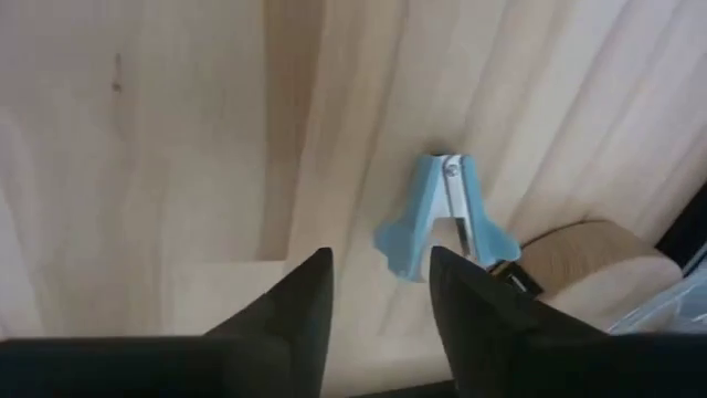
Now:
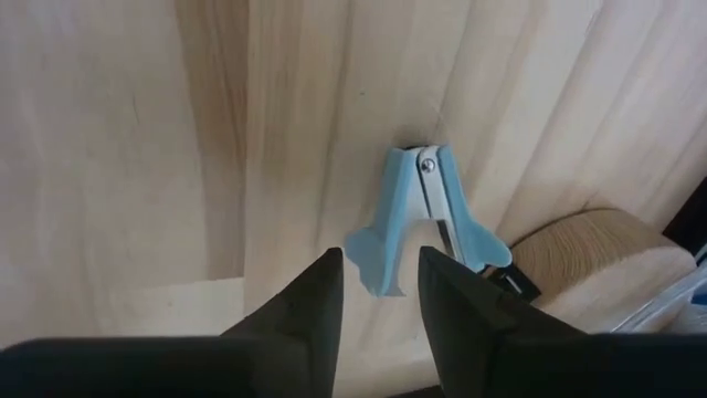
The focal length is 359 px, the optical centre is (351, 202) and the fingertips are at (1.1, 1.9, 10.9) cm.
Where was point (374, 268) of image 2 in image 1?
[402, 257]
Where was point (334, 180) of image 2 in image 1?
[371, 179]
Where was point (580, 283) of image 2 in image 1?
[578, 285]
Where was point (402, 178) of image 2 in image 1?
[432, 179]
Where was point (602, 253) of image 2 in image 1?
[598, 260]
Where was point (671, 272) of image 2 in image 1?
[658, 281]
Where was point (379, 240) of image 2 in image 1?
[408, 230]
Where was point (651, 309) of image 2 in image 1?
[641, 313]
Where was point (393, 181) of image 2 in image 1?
[423, 182]
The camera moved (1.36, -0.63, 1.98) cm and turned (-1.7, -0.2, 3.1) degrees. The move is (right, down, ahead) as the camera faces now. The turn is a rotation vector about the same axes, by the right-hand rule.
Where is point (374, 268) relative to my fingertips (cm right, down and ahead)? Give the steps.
Match in image 1: (402, 257)
Lens distortion: small
Corrected for the turn = (402, 257) rotated by (1.7, 0.2, -3.1) degrees = (406, 243)
Shift in x = 406 − 374 = 32 px
Pixels from centre = 406 − 351 = 55 px
Depth = (focal length × move right − pixels from centre × move ahead) ÷ shift = (359 × 1.36 − 55 × 1.98) ÷ 32 = (488.24 − 108.9) ÷ 32 = 379.34 ÷ 32 = 11.9 cm
Right of the camera = (x − centre x) × depth ÷ focal length = (374 − 351) × 11.9 ÷ 359 = 0.8 cm
Down from the camera = (y − centre y) × depth ÷ focal length = (268 − 202) × 11.9 ÷ 359 = 2.2 cm
Offset = (right, down, depth) − fingertips = (0.8, 2.2, 11.9) − (1.1, 1.9, 10.9) = (-0.3, 0.3, 1.0) cm
Between the fingers? maybe
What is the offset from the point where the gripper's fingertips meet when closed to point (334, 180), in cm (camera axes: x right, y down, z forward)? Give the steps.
Match in image 1: (371, 179)
Lens distortion: small
Corrected for the turn = (371, 179) rotated by (1.7, 0.2, -3.1) degrees = (371, 167)
Shift in x = 371 − 334 = 37 px
Pixels from centre = 371 − 351 = 20 px
Depth = (focal length × move right − pixels from centre × move ahead) ÷ shift = (359 × 1.36 − 20 × 1.98) ÷ 37 = (488.24 − 39.6) ÷ 37 = 448.64 ÷ 37 = 12.1 cm
Right of the camera = (x − centre x) × depth ÷ focal length = (334 − 351) × 12.1 ÷ 359 = -0.6 cm
Down from the camera = (y − centre y) × depth ÷ focal length = (180 − 202) × 12.1 ÷ 359 = -0.7 cm
Offset = (right, down, depth) − fingertips = (-0.6, -0.7, 12.1) − (1.1, 1.9, 10.9) = (-1.7, -2.6, 1.2) cm
Between the fingers? no
